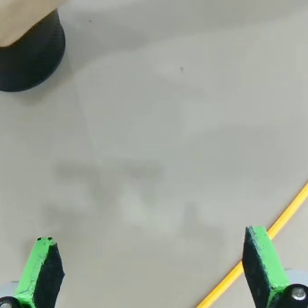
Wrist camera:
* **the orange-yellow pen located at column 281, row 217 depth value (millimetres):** 257
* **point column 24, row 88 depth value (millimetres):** 239
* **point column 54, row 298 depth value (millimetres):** 116
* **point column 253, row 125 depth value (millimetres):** 268
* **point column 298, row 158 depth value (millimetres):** 272
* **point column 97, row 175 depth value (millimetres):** 243
